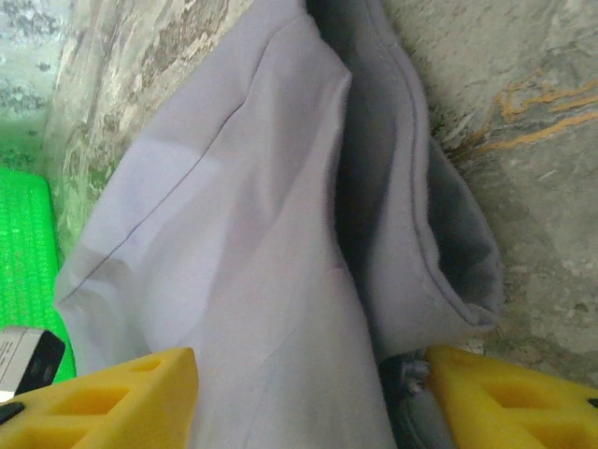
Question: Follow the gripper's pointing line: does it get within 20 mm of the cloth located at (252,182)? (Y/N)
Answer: N.

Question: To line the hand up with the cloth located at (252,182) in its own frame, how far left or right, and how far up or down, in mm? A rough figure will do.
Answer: 21 left and 23 up

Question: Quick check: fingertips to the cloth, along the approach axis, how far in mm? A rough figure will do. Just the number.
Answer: 76

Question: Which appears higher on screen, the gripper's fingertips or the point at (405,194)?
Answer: The point at (405,194).

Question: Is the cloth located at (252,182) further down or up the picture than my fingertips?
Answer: Up.

